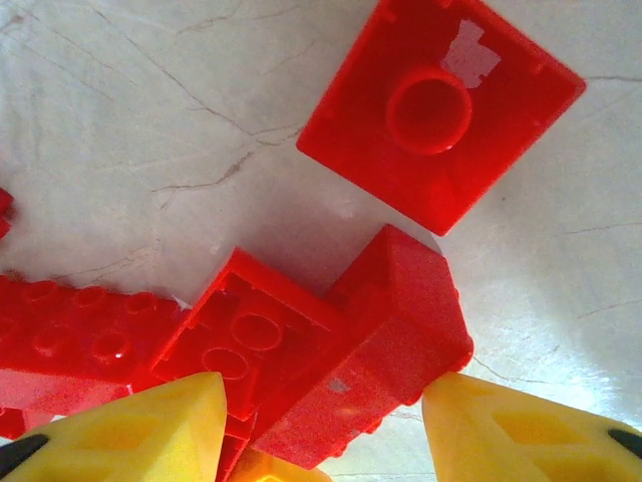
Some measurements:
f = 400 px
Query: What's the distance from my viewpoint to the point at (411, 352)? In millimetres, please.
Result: 80
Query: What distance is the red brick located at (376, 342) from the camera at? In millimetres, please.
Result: 79
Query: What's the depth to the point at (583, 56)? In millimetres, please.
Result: 74
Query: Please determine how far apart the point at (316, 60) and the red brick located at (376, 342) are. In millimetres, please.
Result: 59
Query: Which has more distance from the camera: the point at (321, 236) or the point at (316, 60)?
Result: point at (321, 236)
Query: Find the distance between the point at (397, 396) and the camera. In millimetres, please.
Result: 87
